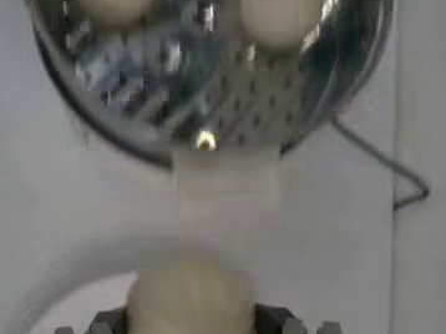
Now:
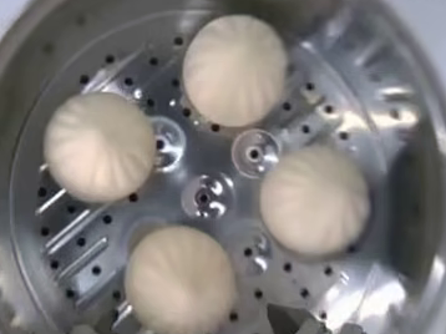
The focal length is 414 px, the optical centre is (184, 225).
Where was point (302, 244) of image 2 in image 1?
[280, 35]
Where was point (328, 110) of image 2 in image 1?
out of view
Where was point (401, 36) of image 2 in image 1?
out of view
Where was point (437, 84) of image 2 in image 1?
out of view
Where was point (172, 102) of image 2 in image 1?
out of view
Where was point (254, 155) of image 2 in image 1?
out of view
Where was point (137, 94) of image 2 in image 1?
out of view
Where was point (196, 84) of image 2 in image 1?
out of view
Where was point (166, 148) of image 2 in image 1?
out of view
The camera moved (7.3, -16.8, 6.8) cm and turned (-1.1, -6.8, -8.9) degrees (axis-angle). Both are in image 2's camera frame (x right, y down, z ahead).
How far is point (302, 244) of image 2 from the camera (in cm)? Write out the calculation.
Same point in image 1: (280, 35)
Lens distortion: small
Without the rotation = (280, 35) rotated by (1.1, 6.8, 8.9) degrees = (365, 39)
Shift in y = 39 - 244 = -205 px
Pixels from centre = 39 - 225 = -186 px
Depth = (focal length · move down - pixels from centre · move ahead) / shift = (414 · (-16.8) - (-186) · 6.8) / (-205) = (-6955.2 - (-1264.8)) / (-205) = -5690.4 / (-205) = 27.8 cm
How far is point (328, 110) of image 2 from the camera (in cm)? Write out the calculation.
Same point in image 1: out of view, so can't triangulate
Estimated depth ≈ 31.1 cm
